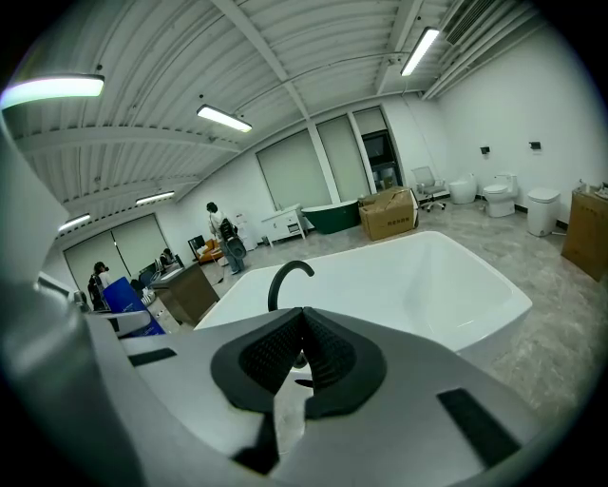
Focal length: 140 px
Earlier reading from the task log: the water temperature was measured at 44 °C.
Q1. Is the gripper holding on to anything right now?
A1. No, it doesn't appear to be holding anything.

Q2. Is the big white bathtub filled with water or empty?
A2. It looks empty.

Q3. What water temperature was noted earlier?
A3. The water temperature was noted as 44 °C.

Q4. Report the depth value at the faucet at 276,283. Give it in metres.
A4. 0.32m

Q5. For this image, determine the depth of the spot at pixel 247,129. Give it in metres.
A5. 2.11m

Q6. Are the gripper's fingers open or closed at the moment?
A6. The gripper looks closed, with its finger tips together.

